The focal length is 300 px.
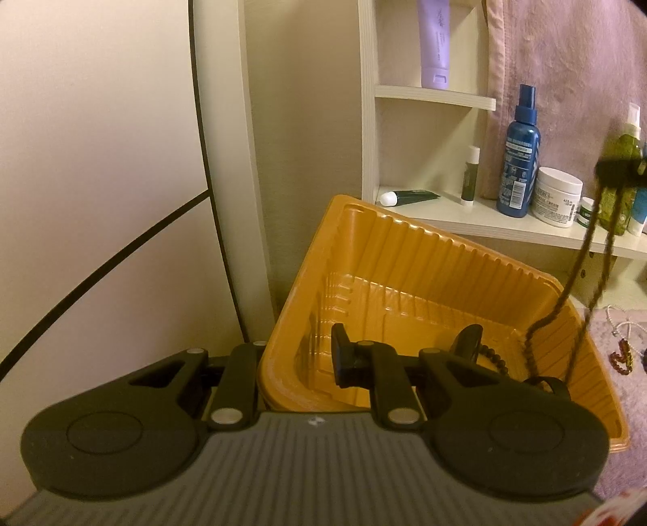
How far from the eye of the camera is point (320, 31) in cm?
30.0

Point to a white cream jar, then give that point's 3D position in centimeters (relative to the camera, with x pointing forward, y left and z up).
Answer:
(556, 196), at (25.8, -27.3, 6.8)

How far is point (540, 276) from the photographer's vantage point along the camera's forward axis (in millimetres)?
244

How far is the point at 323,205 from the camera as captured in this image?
1.419ft

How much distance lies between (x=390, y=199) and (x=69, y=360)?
35.2 centimetres

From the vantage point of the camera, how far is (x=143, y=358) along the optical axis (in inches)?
11.18

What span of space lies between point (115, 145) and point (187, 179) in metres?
0.120

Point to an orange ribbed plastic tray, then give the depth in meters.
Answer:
[425, 275], 0.265 meters

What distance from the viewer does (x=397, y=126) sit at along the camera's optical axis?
1.101 feet

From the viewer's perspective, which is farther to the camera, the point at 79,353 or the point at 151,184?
the point at 151,184

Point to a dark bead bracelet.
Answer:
[491,358]

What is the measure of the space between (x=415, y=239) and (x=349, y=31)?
0.267 metres

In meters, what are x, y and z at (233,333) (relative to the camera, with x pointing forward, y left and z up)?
(0.489, 0.138, -0.129)

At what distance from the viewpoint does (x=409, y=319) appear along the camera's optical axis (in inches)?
9.70

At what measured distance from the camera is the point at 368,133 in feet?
0.866

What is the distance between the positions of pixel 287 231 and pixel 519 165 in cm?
33.8

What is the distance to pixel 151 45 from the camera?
0.226 meters

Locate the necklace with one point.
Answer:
[574, 275]

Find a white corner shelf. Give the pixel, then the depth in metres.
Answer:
[485, 227], 0.281 metres

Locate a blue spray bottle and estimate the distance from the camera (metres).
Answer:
[520,162], 0.262 metres

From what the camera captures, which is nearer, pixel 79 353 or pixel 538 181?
pixel 79 353

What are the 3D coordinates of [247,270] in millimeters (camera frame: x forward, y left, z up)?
(456, 105, -20)
